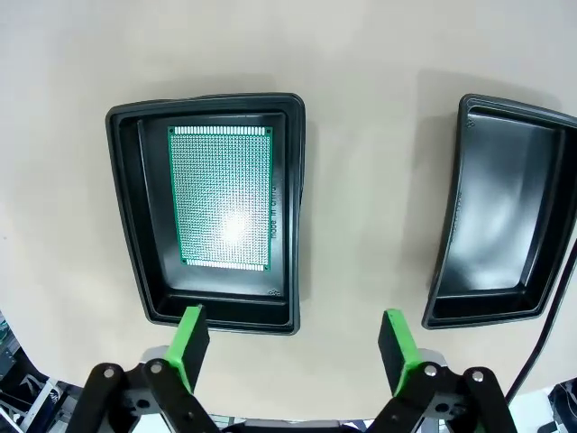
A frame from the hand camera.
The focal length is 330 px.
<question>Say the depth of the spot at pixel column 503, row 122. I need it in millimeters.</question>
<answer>Along the camera's viewing axis, the spot at pixel column 503, row 122 is 200 millimeters out.</answer>
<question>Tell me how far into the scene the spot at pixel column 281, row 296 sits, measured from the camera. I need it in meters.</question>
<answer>The estimated depth of the spot at pixel column 281, row 296 from the camera is 0.280 meters.</answer>
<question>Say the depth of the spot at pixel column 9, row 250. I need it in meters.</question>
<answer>The estimated depth of the spot at pixel column 9, row 250 from the camera is 0.295 meters.</answer>
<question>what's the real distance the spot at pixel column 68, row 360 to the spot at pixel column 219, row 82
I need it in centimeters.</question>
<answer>The spot at pixel column 68, row 360 and the spot at pixel column 219, row 82 are 44.3 centimeters apart.</answer>
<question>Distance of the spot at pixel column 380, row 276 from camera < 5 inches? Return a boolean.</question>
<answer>False</answer>
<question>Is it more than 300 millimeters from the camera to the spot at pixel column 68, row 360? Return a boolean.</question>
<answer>True</answer>
